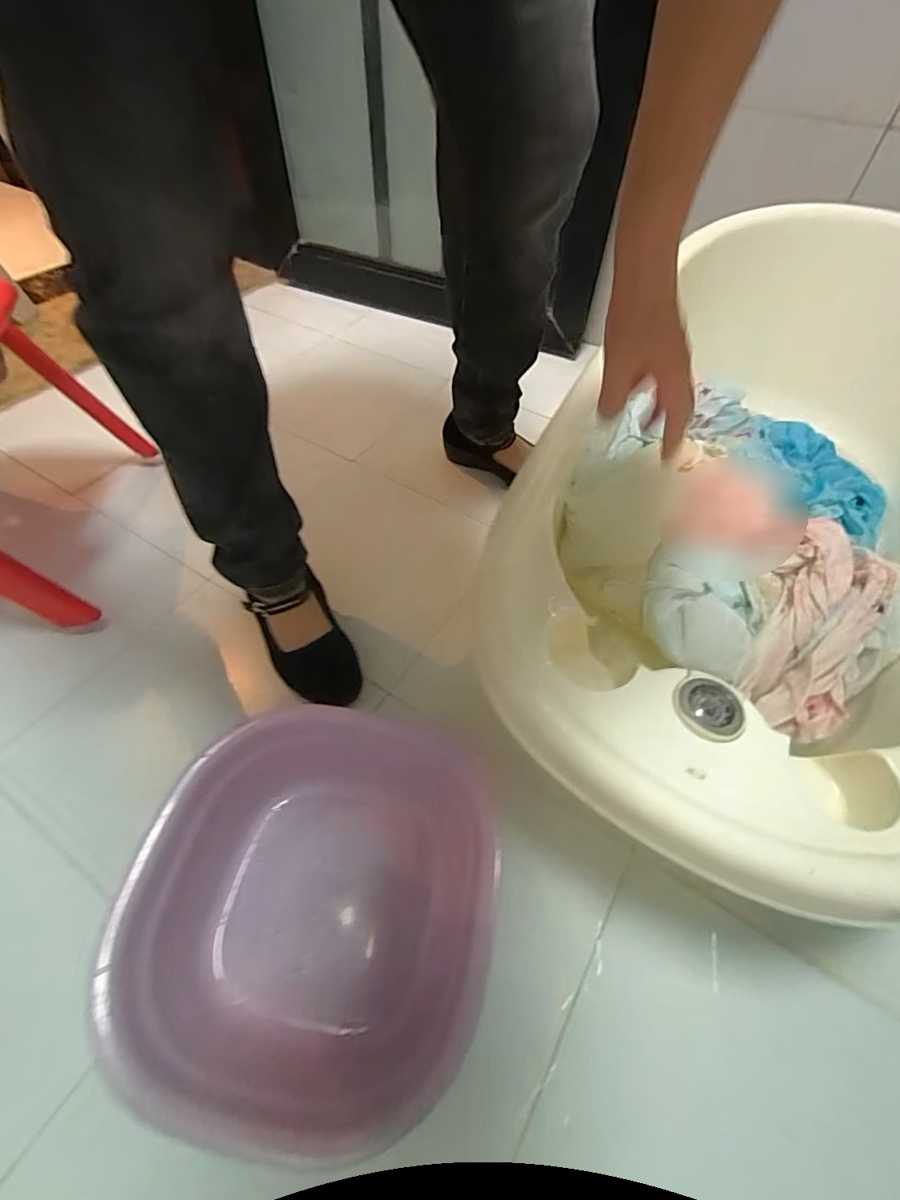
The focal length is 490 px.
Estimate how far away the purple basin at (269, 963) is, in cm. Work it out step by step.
Edges: (301, 706), (298, 1165)
Physical span ~ 39.2 cm
Span in pixels = sqrt((301 - 298)**2 + (1165 - 706)**2) = 459 px
Distance = focal length * physical span / span in pixels = 490 * 39.2 / 459 = 41.8 cm
